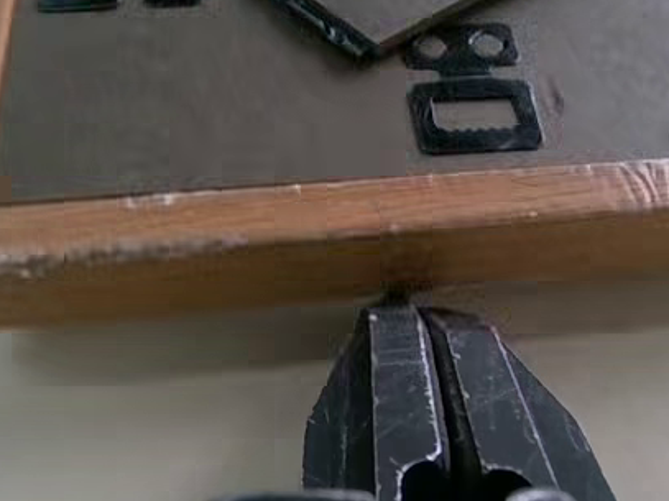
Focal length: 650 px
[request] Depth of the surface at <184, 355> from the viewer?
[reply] Maybe 11.4 centimeters.
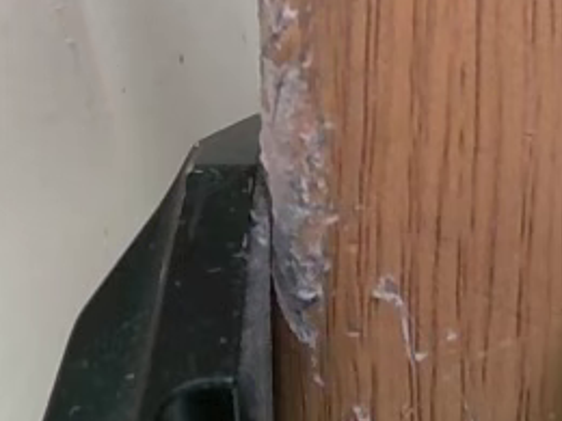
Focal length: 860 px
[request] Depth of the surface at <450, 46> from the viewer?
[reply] Maybe 6.1 centimeters.
